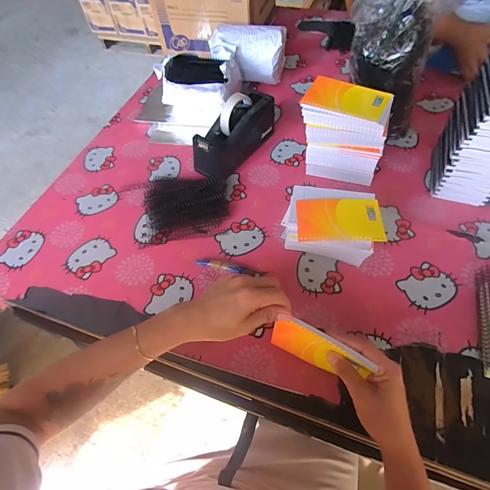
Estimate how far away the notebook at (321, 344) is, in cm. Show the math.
Endpoints: (274, 325), (368, 375)
True size ≈ 13.9 cm
Apparent size = √((368 - 274)² + (375 - 325)²) = 106 px
Focal length ≈ 300 px
Distance from the camera = focal length · true size / apparent size = 300 · 13.9 / 106 = 39.3 cm
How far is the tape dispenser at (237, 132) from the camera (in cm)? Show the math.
Endpoints: (271, 96), (196, 171)
True size ≈ 22.1 cm
Apparent size = √((271 - 196)² + (171 - 96)²) = 106 px
Distance from the camera = focal length · true size / apparent size = 300 · 22.1 / 106 = 62.5 cm
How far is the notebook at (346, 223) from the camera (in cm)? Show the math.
Endpoints: (296, 219), (382, 220)
True size ≈ 13.5 cm
Apparent size = √((382 - 296)² + (220 - 219)²) = 86 px
Distance from the camera = focal length · true size / apparent size = 300 · 13.5 / 86 = 47.1 cm
